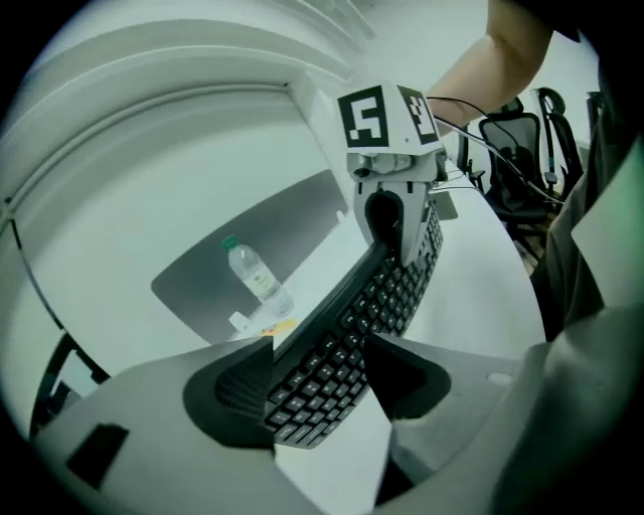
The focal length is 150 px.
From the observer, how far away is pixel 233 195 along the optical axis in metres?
0.60

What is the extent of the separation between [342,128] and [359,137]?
0.077 feet

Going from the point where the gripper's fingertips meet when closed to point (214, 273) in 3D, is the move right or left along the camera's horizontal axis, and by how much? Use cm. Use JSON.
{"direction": "left", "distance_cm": 27.2}

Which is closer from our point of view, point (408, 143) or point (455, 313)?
point (408, 143)

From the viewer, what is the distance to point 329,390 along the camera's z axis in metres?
0.11

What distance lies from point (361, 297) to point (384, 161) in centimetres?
13.2

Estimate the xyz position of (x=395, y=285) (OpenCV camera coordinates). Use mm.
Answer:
(84, 31, 163)

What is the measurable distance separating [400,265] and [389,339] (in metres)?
0.10

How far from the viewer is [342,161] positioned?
104.3cm

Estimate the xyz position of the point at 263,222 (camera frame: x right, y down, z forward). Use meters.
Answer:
(-0.176, -0.104, 0.429)

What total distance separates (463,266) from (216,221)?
0.79 metres

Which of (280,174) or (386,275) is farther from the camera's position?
(280,174)

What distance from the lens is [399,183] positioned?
0.14 m

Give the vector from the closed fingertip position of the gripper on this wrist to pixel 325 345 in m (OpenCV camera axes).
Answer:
(-0.005, 0.017, 0.002)

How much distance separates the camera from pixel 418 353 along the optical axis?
0.214 ft

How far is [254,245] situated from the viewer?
1.343 feet

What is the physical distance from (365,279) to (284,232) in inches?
15.51

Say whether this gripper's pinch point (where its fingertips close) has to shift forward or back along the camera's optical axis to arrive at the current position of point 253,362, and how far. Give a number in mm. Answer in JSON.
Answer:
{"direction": "back", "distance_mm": 29}

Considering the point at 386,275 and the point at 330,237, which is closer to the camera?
the point at 386,275

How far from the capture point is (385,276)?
0.512 feet

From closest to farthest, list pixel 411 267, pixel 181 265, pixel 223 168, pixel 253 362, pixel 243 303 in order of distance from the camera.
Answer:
pixel 253 362 < pixel 411 267 < pixel 181 265 < pixel 243 303 < pixel 223 168

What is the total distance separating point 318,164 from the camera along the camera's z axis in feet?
3.24

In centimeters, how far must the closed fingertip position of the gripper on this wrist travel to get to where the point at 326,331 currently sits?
0.9

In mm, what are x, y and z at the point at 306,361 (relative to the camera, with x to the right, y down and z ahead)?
(-12, 79, 103)

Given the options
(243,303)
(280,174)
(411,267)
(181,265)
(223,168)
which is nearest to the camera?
(411,267)

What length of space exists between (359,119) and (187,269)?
41.3cm

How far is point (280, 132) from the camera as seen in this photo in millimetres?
764
